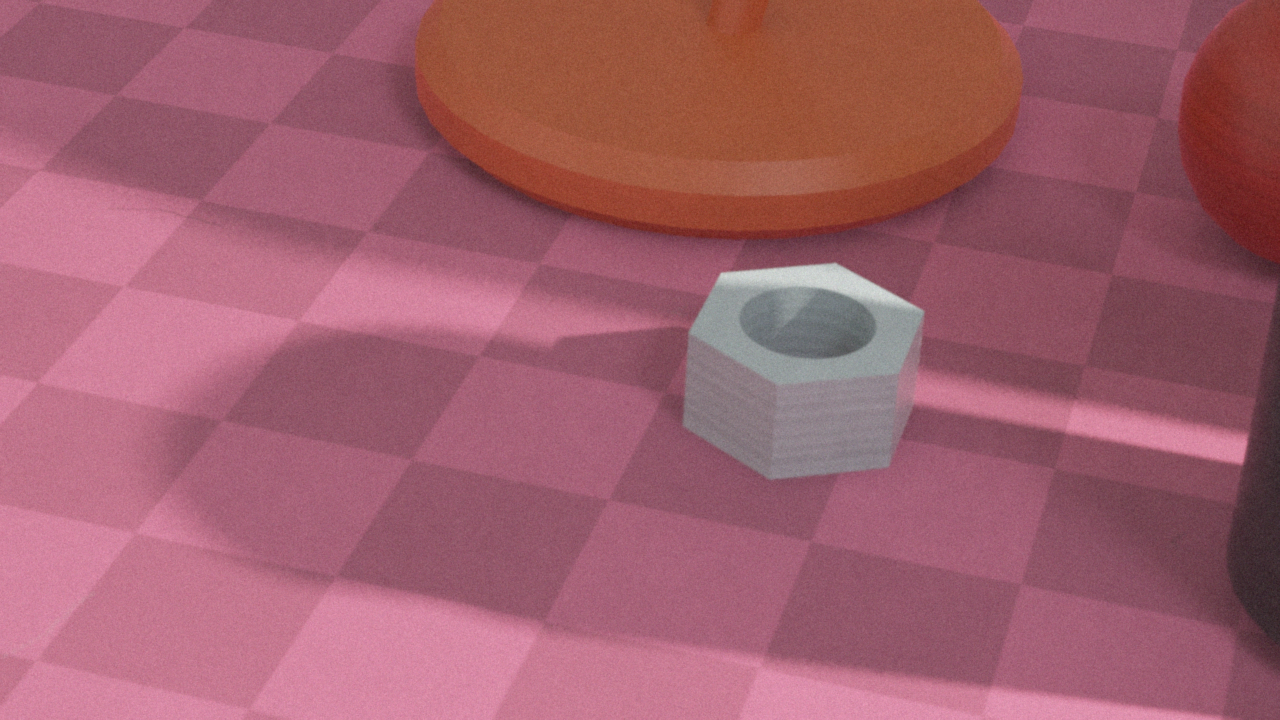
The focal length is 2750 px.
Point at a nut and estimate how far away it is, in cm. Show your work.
Position in the image: (802, 396)
Endpoints: (687, 364), (916, 378)
Size in pixels = sqrt((916 - 687)^2 + (378 - 364)^2) = 229 px
Physical size ≈ 4.2 cm
Depth = focal length * physical size / size in pixels = 2750 * 4.2 / 229 = 50.4 cm
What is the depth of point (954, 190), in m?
0.583
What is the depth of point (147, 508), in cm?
47.4
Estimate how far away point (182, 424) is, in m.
0.496
